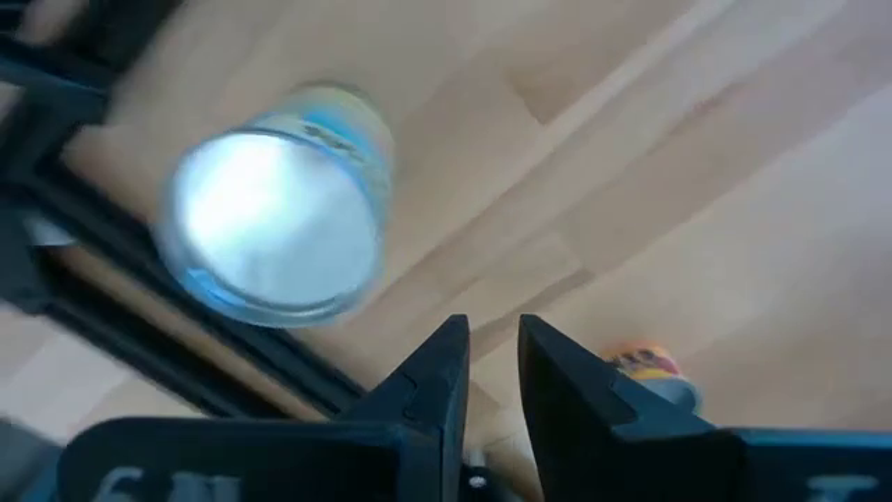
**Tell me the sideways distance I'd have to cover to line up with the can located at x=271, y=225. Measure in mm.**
65 mm to the left

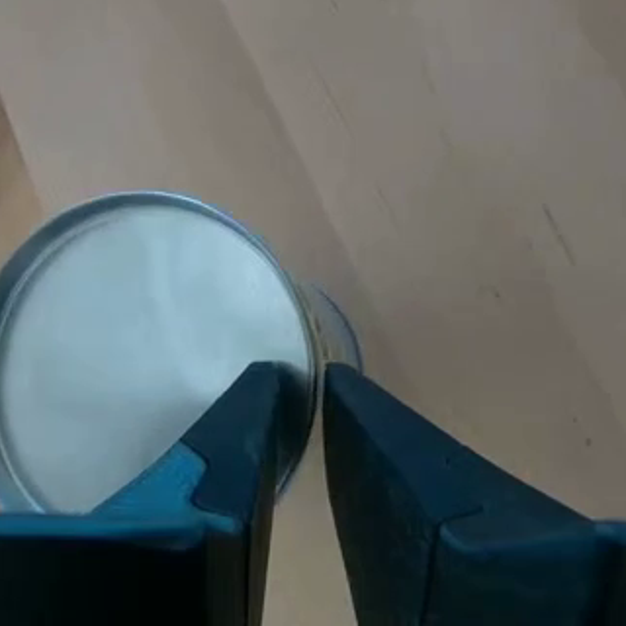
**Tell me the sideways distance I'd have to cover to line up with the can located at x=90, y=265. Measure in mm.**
36 mm to the left

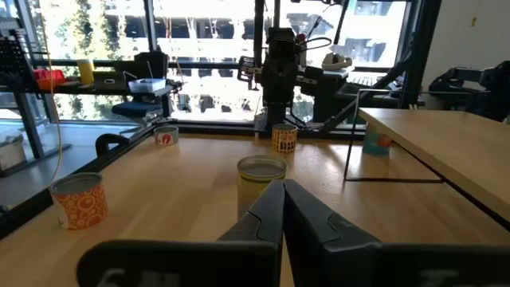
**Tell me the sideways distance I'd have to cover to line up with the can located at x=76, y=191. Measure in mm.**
259 mm to the left

